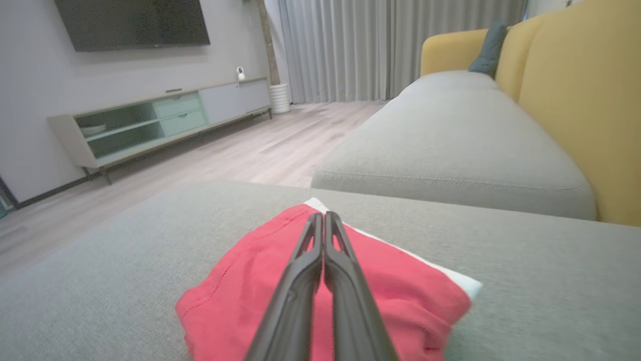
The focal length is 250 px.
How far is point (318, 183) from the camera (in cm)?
59.5
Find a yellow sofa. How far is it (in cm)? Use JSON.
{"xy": [581, 100], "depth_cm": 53.3}
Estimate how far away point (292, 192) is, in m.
0.426
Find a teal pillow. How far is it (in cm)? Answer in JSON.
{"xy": [485, 47], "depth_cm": 179.9}
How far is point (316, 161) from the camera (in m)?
1.572
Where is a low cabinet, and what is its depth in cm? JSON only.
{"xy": [166, 121], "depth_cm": 198.5}
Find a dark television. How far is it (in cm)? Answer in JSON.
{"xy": [132, 23], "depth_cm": 188.2}
